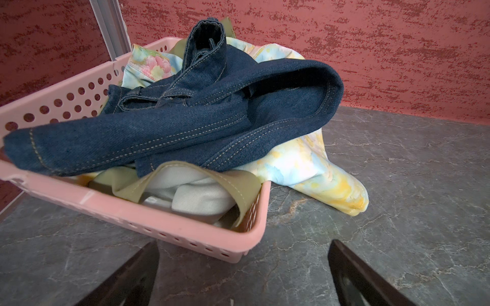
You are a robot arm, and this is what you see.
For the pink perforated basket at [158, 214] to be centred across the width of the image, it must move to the right.
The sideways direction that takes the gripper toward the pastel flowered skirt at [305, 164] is right.
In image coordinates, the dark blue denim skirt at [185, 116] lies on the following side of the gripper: left.
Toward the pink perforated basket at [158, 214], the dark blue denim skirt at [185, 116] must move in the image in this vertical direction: down.
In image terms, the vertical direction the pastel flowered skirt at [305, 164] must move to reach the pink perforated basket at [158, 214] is down.
